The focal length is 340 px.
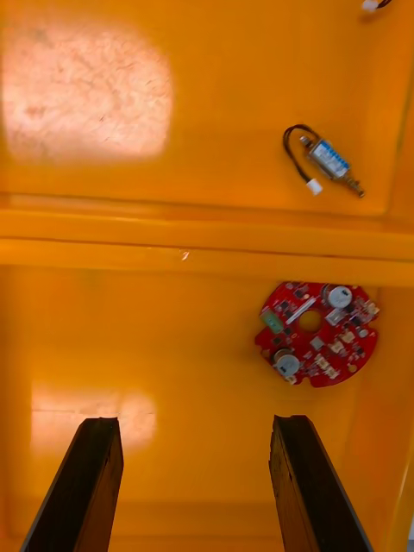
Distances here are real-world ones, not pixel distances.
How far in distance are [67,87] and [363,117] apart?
20.3cm

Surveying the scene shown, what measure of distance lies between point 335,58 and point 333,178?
79mm

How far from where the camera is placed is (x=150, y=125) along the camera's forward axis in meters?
0.231

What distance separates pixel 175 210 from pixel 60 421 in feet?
0.657

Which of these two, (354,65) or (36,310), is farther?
(36,310)

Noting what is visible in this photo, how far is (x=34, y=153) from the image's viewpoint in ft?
0.759

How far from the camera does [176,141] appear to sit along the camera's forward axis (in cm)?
23.4

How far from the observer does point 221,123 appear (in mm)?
232

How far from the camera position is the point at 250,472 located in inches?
11.84

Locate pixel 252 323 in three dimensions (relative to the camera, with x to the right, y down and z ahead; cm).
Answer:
(4.2, 4.4, 26.7)

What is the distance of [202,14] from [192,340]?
227 millimetres

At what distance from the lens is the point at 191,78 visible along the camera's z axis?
0.225 m

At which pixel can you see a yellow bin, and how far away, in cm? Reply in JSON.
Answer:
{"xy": [129, 362], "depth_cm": 27.1}

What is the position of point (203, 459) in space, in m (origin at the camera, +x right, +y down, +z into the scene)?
(0.005, 0.168, 0.295)

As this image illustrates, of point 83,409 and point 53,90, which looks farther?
point 83,409

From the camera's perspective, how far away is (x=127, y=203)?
0.788ft

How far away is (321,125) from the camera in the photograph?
0.235 metres

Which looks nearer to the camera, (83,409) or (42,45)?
(42,45)
